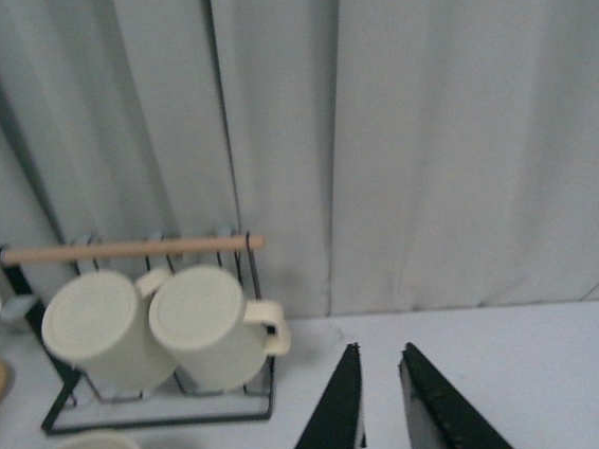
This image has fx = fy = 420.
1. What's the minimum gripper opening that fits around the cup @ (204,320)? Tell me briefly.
3.0 inches or so.
